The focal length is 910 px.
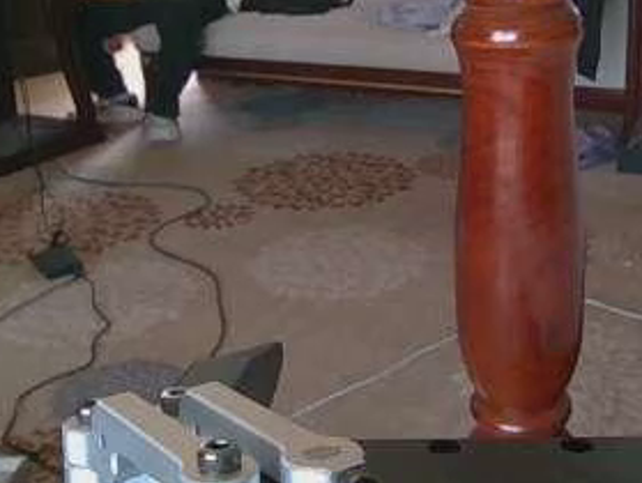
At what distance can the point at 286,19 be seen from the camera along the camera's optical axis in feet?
11.76

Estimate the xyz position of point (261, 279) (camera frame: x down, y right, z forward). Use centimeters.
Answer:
(8.8, -13.8, 228.0)

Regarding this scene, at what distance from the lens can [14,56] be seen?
132.18 inches

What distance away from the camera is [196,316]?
6.938ft

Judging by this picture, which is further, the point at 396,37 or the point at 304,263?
the point at 396,37

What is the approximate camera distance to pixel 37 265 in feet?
7.94

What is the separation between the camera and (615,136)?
3.06 meters

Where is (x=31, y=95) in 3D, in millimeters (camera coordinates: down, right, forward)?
(-611, -1179, 3877)

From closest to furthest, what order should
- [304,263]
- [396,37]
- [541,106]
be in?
[541,106]
[304,263]
[396,37]

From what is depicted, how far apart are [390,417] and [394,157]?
1.58 meters

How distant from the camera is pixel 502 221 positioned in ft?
2.04

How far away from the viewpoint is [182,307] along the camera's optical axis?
7.078 ft

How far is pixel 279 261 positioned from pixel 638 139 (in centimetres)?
134.7

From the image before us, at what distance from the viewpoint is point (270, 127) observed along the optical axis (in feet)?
11.82

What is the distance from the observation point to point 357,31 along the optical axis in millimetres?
3397

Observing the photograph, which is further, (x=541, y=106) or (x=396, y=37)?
(x=396, y=37)

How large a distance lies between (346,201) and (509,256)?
2.14m

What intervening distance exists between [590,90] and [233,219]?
4.675ft

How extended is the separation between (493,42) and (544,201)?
0.385ft

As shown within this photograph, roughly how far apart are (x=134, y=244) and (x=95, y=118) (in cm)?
112.4

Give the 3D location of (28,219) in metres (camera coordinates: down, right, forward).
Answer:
(-0.071, -0.832, 2.758)

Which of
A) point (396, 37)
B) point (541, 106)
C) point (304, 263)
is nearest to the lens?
point (541, 106)
